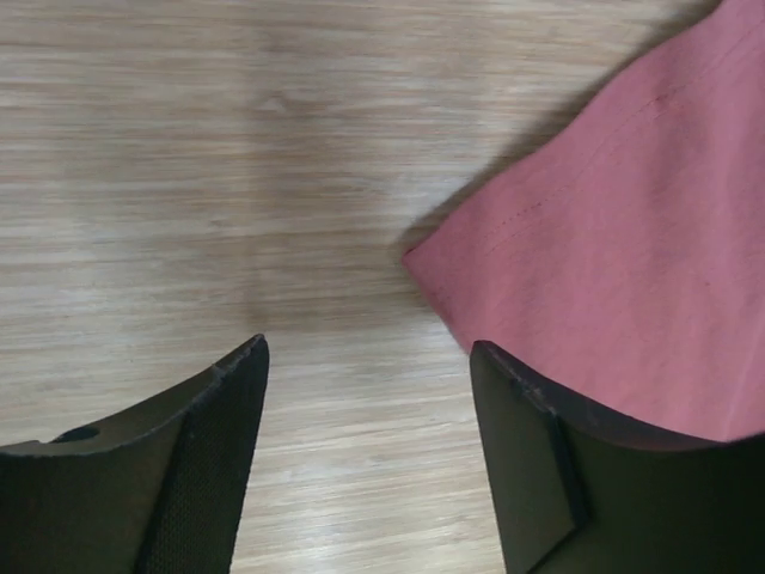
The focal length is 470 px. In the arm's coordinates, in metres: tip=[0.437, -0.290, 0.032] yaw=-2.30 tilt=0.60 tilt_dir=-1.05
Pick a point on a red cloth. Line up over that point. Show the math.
Red cloth: at (606, 260)
Going straight down, the gripper lands at: (363, 327)
Gap right in the image ≈ 0.093 m
Gap up in the image ≈ 0.021 m
Image right, in the arm's axes = (cos(yaw), sin(yaw)) = (cos(-2.30), sin(-2.30)) = (-0.666, -0.746)
Image up, in the arm's axes = (-sin(yaw), cos(yaw)) = (0.746, -0.666)
Move = gap right × image right + gap up × image up = 0.093 × (-0.666, -0.746) + 0.021 × (0.746, -0.666) = (-0.046, -0.083) m
New position = tip + move = (0.437, -0.290) + (-0.046, -0.083) = (0.391, -0.373) m
Distance to move = √((-0.046)² + (-0.083)²) = 0.095 m
Already lined up (within 0.02 m)? 0.095 ≥ 0.02, so no
